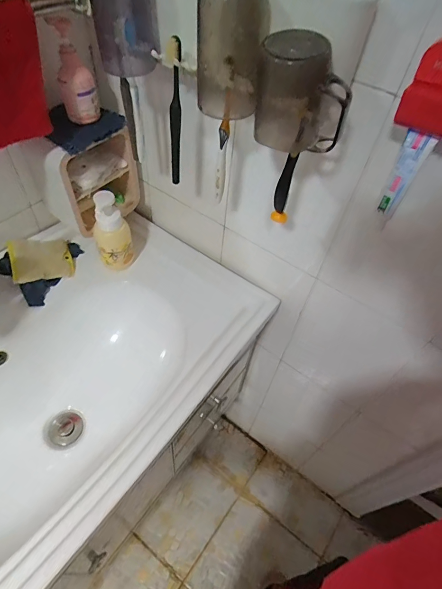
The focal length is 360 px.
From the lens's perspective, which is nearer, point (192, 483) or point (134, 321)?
point (134, 321)

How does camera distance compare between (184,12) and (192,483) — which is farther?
(192,483)

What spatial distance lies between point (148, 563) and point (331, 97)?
1.25 metres

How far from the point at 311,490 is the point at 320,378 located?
611 mm

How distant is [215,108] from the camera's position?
406 mm

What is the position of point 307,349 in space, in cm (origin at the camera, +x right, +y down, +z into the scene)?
(18.7, 11.9, 76.7)

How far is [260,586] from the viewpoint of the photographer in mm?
1042

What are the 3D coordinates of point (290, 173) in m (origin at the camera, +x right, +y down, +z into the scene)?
(0.083, -0.145, 0.426)

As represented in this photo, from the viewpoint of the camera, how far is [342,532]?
43.87 inches

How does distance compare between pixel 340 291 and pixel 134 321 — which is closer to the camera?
pixel 340 291

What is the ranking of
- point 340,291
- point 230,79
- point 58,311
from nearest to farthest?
point 230,79 → point 340,291 → point 58,311

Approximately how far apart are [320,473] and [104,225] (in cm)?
97.1

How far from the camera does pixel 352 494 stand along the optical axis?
40.39 inches

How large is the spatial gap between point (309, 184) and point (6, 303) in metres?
0.56

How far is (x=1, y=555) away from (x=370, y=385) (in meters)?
0.69

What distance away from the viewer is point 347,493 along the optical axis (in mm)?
1047

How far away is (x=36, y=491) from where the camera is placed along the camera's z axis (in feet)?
2.02

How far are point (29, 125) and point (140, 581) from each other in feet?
3.87

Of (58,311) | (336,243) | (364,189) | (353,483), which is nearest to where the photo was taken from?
(364,189)

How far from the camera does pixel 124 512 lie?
3.603ft

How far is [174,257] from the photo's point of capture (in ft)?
2.53

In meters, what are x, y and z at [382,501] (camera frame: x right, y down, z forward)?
(0.426, 0.544, 0.935)

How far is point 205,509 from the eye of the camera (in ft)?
3.73
